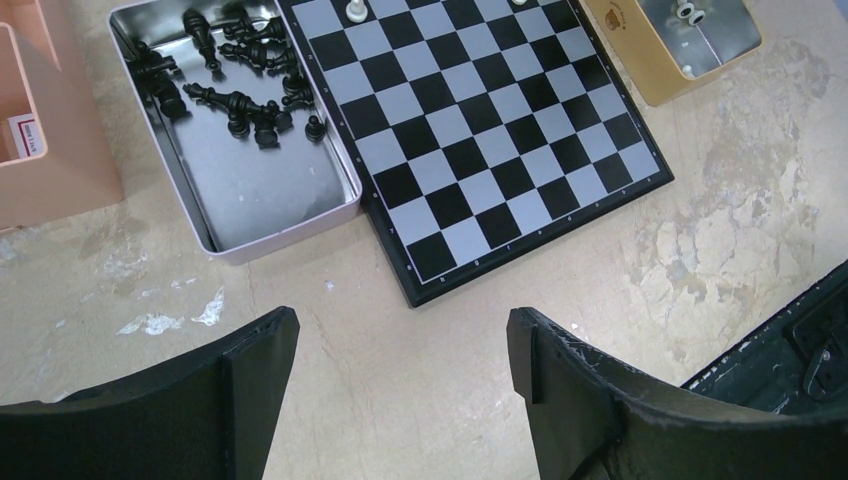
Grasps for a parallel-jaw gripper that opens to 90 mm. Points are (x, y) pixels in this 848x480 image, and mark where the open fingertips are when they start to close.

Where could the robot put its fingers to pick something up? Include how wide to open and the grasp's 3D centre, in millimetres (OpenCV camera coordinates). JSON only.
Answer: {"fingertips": [[206, 139], [281, 78]], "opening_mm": 79, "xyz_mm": [-149, -109, 343]}

